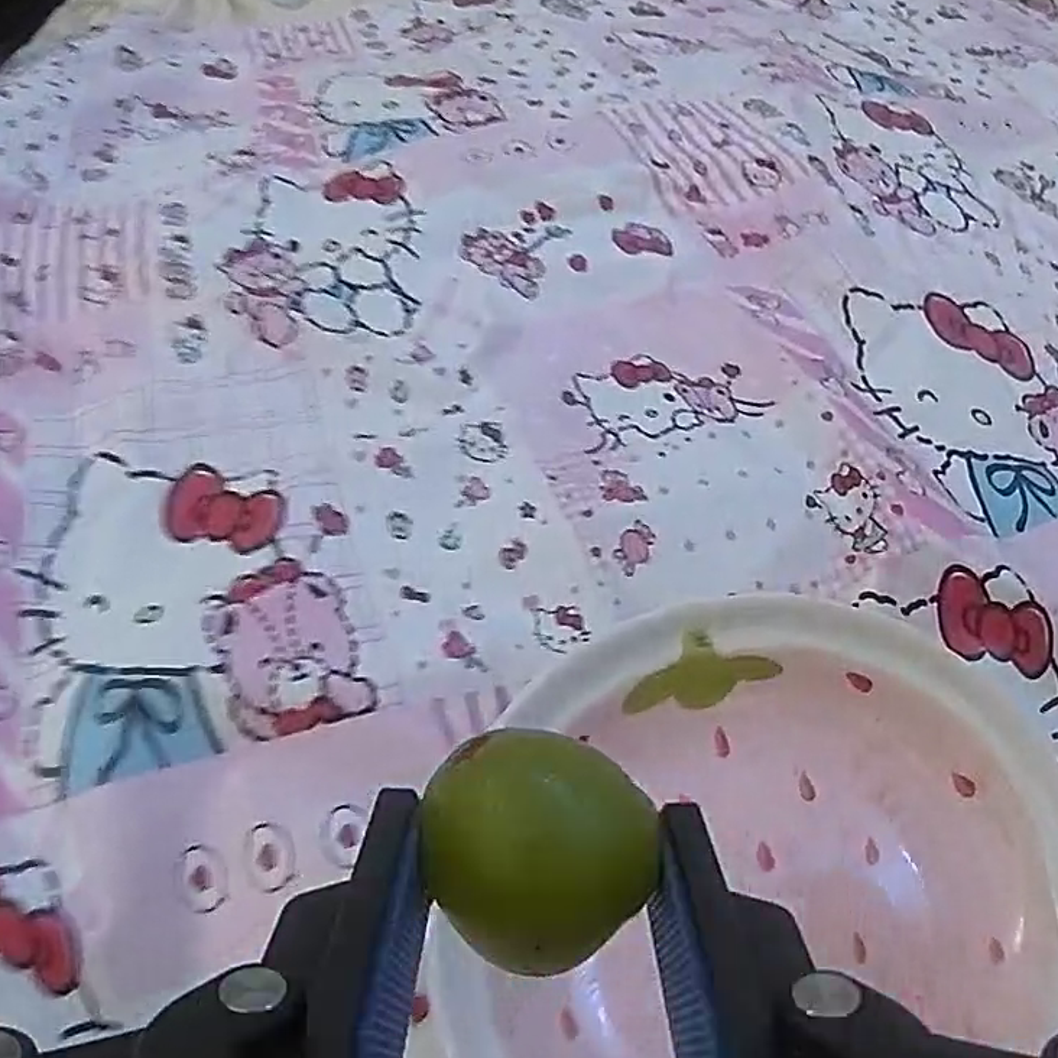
For the pink strawberry-pattern bowl at pixel (870, 791), the stationary target, which direction must the small green fruit at pixel (532, 830) be moved horizontally in the image?
A. right
B. left
-> A
To be at the small green fruit at pixel (532, 830), must the pink strawberry-pattern bowl at pixel (870, 791) go farther from the camera or closer to it?
A. closer
B. farther
-> A
Assess: is the small green fruit at pixel (532, 830) too wide for a finger spread of 1 centimetre?
A. No
B. Yes
-> B
